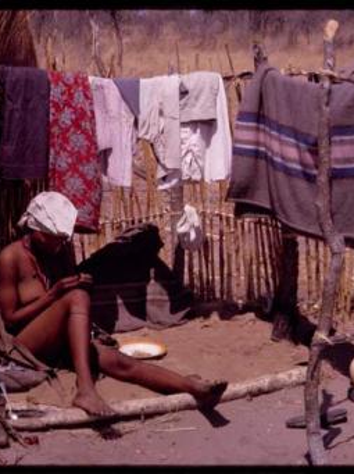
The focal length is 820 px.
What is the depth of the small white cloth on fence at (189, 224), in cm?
562.1
